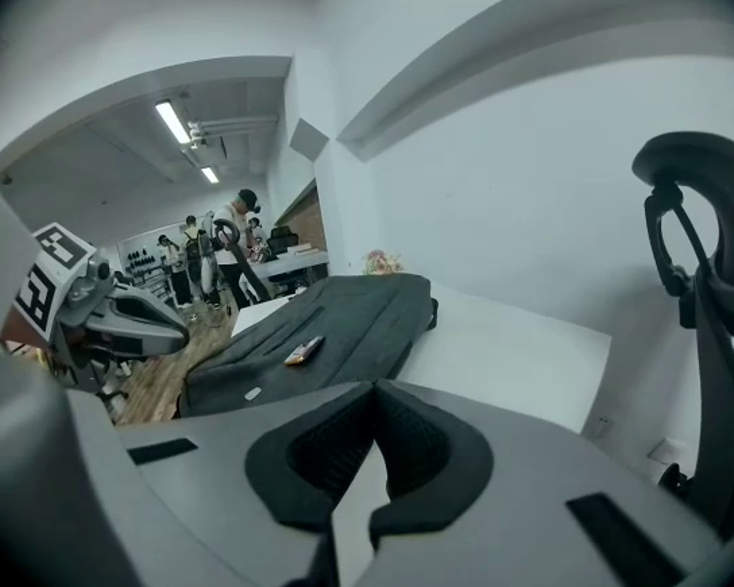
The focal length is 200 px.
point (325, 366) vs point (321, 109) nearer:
point (325, 366)
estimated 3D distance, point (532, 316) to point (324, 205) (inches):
50
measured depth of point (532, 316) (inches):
13
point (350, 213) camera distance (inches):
43
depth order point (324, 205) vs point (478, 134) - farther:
point (324, 205)
